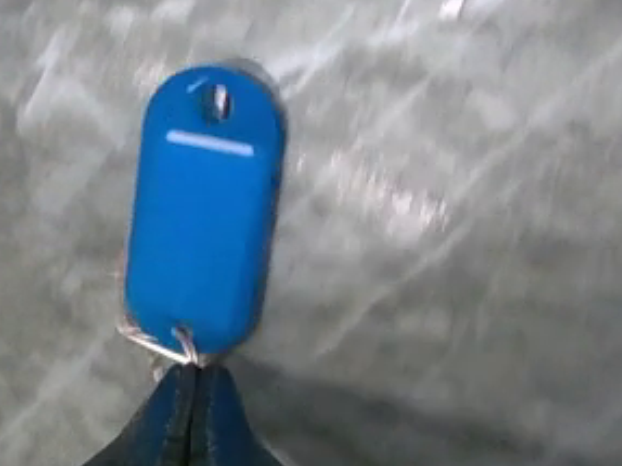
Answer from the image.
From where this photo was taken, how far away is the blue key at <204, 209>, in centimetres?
About 13.7 cm
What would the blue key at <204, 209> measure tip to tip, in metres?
About 0.045 m
